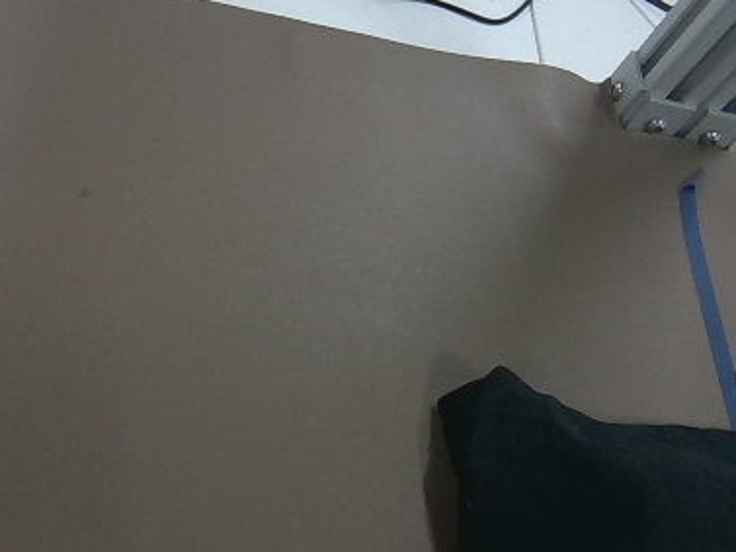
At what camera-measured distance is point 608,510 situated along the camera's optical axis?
337mm

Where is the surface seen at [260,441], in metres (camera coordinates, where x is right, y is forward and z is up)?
(-0.037, 0.314, -0.058)

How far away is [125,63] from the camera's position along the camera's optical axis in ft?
1.245

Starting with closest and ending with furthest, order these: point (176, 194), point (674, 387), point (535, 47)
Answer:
point (176, 194) < point (674, 387) < point (535, 47)

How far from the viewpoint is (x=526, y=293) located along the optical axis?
387 mm

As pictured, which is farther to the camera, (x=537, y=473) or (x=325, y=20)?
(x=325, y=20)

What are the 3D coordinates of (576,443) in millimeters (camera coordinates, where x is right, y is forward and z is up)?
(81, 352, -65)

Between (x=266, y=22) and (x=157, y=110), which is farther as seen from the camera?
(x=266, y=22)

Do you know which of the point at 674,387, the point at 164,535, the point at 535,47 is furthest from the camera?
the point at 535,47

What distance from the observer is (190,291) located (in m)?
0.335

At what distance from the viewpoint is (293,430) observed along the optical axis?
0.321 meters

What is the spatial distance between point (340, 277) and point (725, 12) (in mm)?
204

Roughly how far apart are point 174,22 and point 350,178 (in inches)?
4.15

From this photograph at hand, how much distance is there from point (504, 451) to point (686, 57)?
0.206 metres

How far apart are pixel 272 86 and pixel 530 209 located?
12.7 centimetres

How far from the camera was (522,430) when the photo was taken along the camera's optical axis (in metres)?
0.347

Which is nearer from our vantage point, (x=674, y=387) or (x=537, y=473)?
(x=537, y=473)

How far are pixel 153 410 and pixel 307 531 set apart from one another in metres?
0.067

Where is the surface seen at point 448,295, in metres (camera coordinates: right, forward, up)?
(0.033, 0.373, -0.008)

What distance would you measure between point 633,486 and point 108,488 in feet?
0.641

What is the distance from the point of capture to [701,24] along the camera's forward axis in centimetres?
40.7

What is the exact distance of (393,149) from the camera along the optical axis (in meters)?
0.404

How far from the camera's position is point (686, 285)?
0.420 metres
